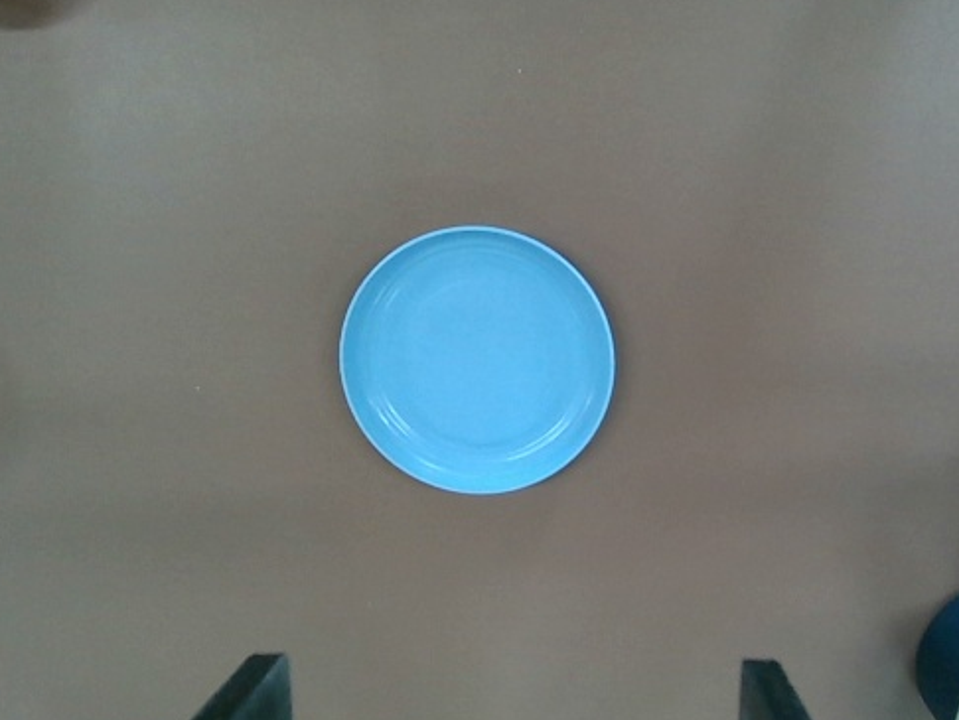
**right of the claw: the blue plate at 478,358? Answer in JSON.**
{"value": false}

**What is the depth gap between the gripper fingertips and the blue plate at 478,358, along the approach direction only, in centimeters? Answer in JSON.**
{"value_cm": 41.2}

